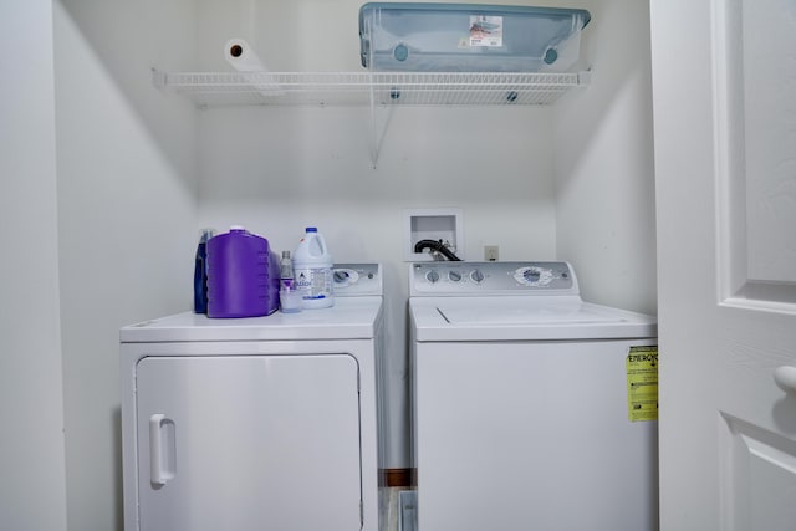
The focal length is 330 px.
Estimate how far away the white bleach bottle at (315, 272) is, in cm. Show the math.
Endpoints: (307, 227), (319, 308)
True size ~ 32.6 cm
Size in pixels = sqrt((319 - 307)**2 + (308 - 227)**2) = 82 px
Depth = focal length * true size / size in pixels = 330 * 32.6 / 82 = 131.2 cm
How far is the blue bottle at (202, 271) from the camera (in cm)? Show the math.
Endpoints: (205, 229), (198, 313)
True size ~ 31.1 cm
Size in pixels = sqrt((205 - 198)**2 + (313 - 229)**2) = 84 px
Depth = focal length * true size / size in pixels = 330 * 31.1 / 84 = 122.2 cm
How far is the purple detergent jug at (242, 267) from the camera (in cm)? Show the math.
Endpoints: (242, 227), (242, 318)
True size ~ 29.8 cm
Size in pixels = 318 - 227 = 91 px
Depth = focal length * true size / size in pixels = 330 * 29.8 / 91 = 108.1 cm
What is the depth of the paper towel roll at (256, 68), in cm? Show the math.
Endpoints: (230, 40), (275, 96)
True size ~ 30.8 cm
Size in pixels = sqrt((275 - 230)**2 + (96 - 40)**2) = 72 px
Depth = focal length * true size / size in pixels = 330 * 30.8 / 72 = 141.2 cm
